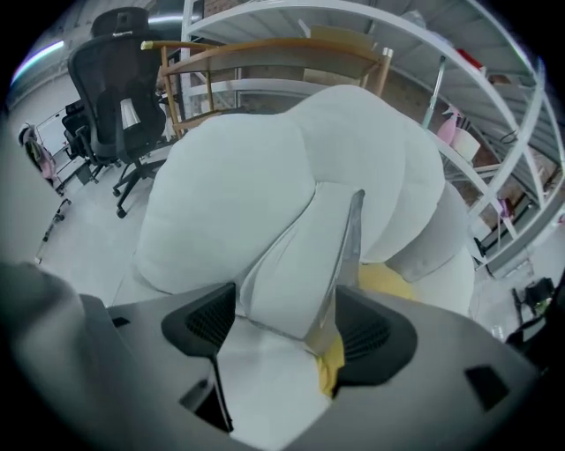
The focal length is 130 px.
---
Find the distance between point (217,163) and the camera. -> 10.6 cm
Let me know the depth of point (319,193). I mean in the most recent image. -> 15.2 cm
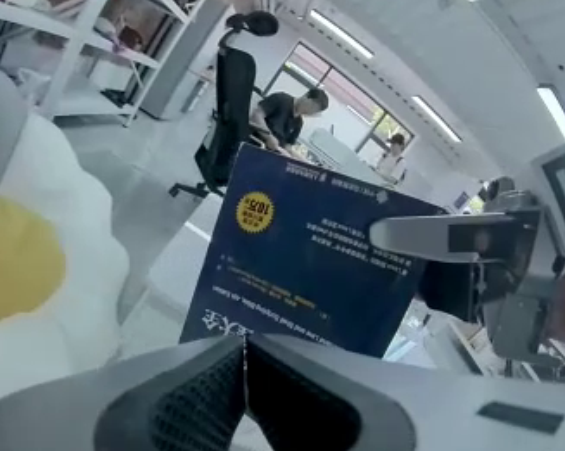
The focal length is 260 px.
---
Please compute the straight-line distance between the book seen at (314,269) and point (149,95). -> 302.0 cm
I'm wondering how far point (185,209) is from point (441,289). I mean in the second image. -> 146.9 cm
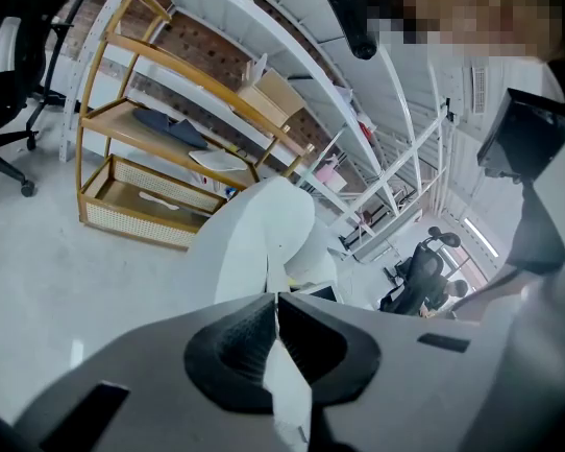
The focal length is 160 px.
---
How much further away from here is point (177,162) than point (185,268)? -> 9.3 cm
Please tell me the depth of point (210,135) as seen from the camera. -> 111.9 cm
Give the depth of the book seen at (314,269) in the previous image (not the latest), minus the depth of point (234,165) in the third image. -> -37.3 cm
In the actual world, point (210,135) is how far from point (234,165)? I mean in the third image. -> 85.1 cm
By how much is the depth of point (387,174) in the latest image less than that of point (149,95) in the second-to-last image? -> 121.3 cm
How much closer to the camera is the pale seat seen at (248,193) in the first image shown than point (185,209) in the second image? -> 137.2 cm
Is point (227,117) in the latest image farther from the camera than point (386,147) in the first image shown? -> yes
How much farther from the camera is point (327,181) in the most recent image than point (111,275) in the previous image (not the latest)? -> 56.0 cm
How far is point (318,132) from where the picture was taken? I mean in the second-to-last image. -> 321.8 cm
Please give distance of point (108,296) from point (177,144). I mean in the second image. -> 216.9 cm
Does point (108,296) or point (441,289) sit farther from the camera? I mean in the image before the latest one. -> point (108,296)
